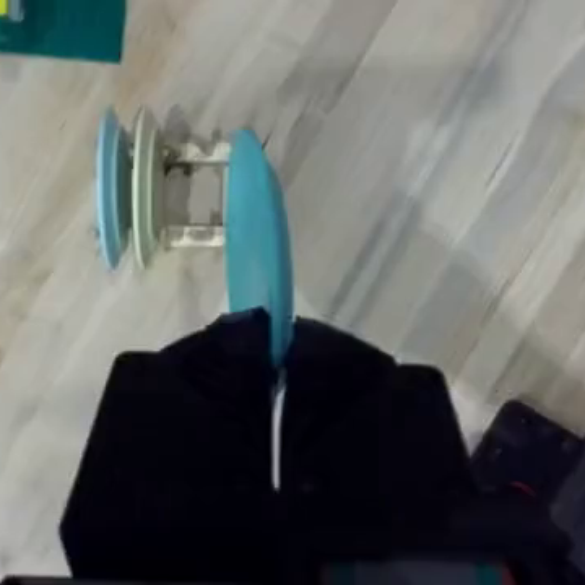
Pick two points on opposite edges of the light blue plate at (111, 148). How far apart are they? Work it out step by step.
Actual size ≈ 10.4 cm
Edge pixels: (113, 111), (113, 268)
Size in the image = 268 - 111 = 157 px
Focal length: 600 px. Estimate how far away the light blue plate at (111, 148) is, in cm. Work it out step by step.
Distance from the camera = focal length · actual size / size in the image = 600 · 10.4 / 157 = 39.7 cm
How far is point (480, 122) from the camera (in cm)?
47.5
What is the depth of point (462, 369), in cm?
48.8
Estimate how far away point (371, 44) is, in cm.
47.6
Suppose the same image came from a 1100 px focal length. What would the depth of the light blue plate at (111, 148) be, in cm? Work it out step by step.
Distance from the camera = focal length · actual size / size in the image = 1100 · 10.4 / 157 = 72.9 cm
